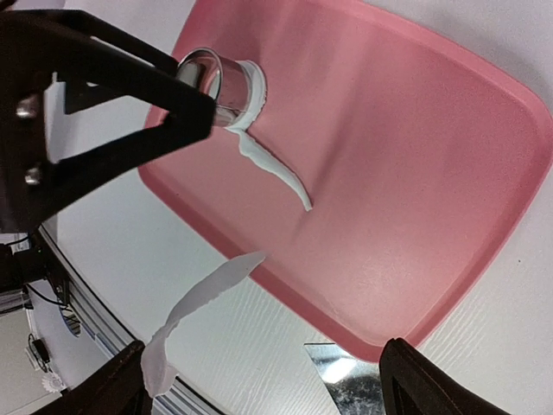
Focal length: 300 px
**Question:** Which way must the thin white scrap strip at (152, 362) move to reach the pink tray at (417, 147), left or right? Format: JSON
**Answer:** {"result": "right"}

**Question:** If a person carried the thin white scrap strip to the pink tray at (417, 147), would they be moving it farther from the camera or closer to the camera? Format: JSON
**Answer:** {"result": "farther"}

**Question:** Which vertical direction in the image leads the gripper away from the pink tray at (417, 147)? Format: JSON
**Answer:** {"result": "down"}

